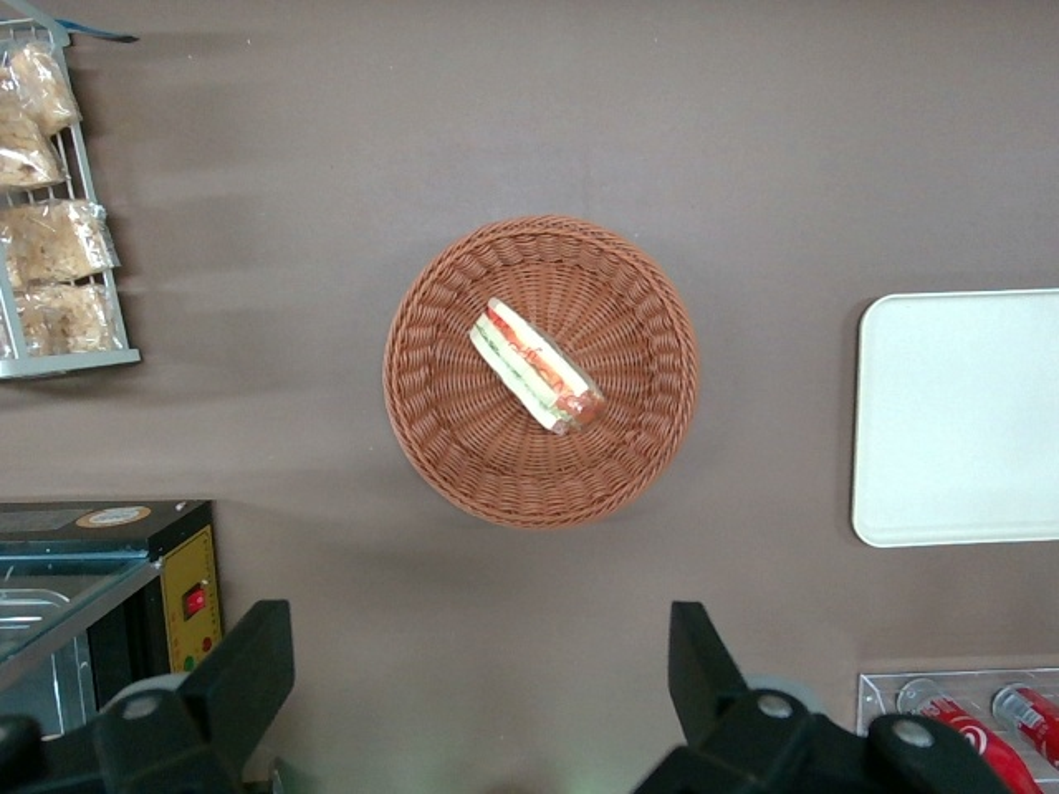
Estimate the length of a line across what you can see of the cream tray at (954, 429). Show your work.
True size ≈ 25.3 cm
Opposite edges: (954, 293), (954, 543)
Size in pixels = 543 - 293 = 250 px
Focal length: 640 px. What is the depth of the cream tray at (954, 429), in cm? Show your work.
Distance from the camera = focal length × true size / size in pixels = 640 × 25.3 / 250 = 64.8 cm
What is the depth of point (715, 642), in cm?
12.4
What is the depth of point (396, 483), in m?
0.637
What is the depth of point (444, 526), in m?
0.643
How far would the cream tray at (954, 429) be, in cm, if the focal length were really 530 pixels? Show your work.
Distance from the camera = focal length × true size / size in pixels = 530 × 25.3 / 250 = 53.6 cm
